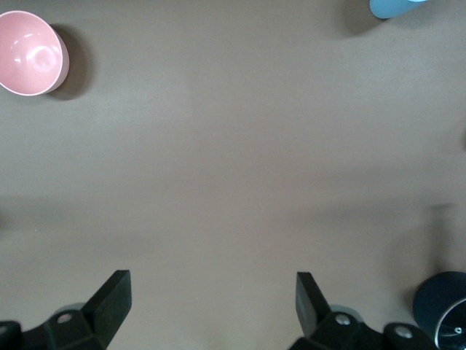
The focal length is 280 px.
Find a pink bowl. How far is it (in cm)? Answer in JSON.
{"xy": [30, 52], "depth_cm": 52.0}
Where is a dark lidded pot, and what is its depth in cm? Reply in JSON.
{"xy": [444, 306], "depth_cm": 51.0}
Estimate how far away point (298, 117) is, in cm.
53.2
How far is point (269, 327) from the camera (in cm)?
62.0
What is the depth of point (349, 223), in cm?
56.8
